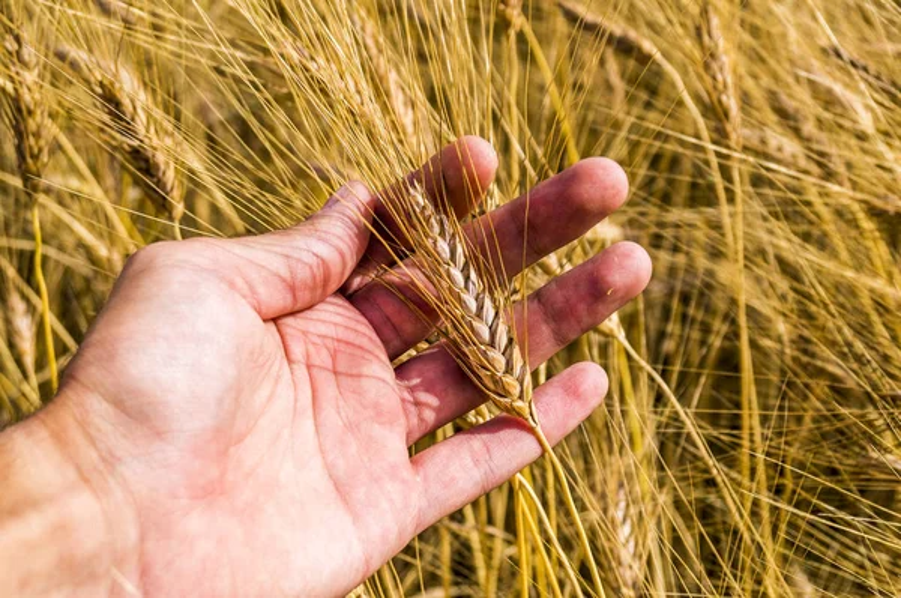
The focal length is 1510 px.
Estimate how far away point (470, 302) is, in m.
0.413
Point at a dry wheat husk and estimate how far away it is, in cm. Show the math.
Position in the image: (476, 316)
Edges: (416, 187), (524, 418)
Span in pixels = √((524 − 416)² + (418 − 187)²) = 255 px
Physical span ≈ 7.0 cm
Depth = focal length × physical span ÷ span in pixels = 1510 × 7.0 ÷ 255 = 41.5 cm
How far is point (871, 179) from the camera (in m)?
0.488
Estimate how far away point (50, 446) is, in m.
0.400
